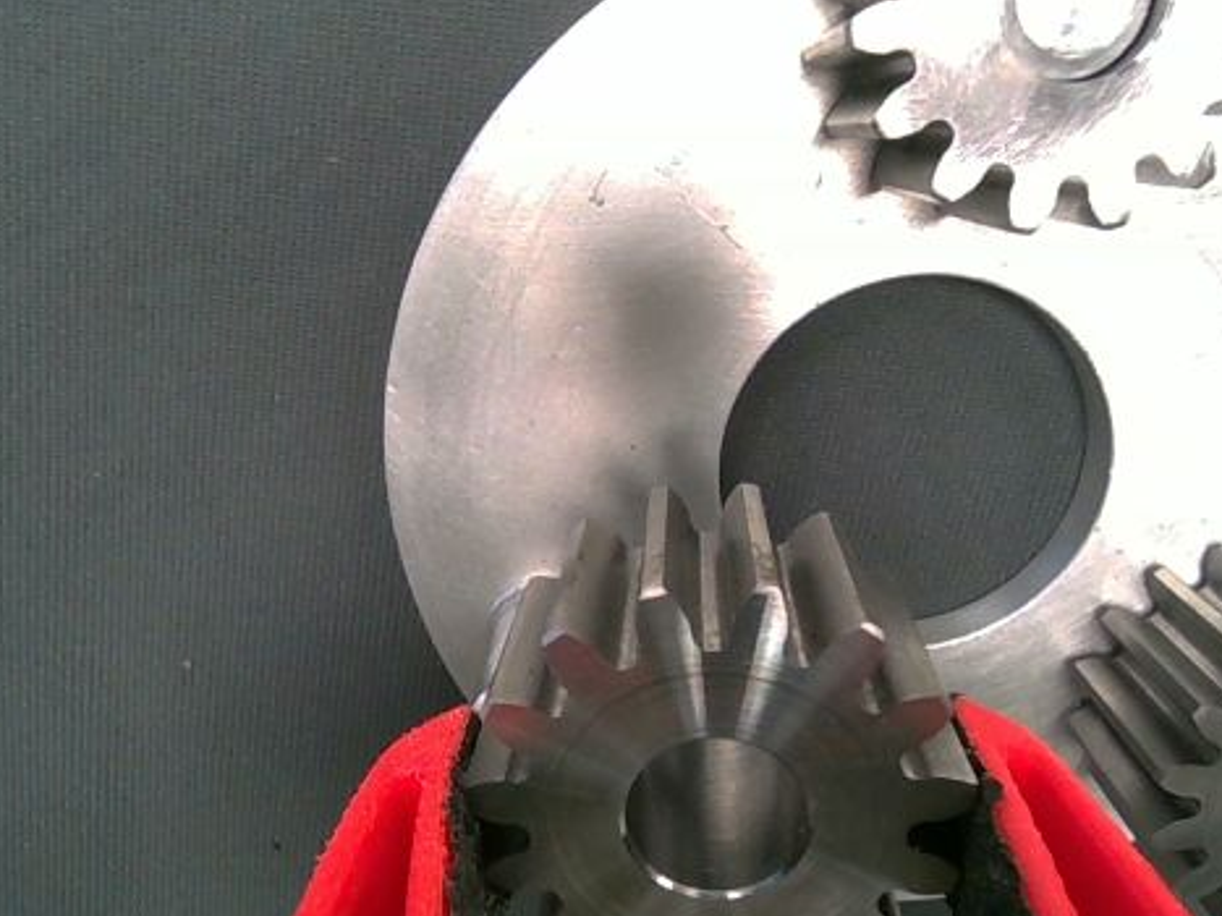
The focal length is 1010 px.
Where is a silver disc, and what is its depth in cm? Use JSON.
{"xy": [652, 208], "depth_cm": 11.2}
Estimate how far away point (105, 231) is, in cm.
12.3
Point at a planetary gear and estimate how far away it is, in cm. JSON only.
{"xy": [718, 744], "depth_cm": 8.7}
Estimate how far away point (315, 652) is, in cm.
14.1
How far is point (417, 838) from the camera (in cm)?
7.6
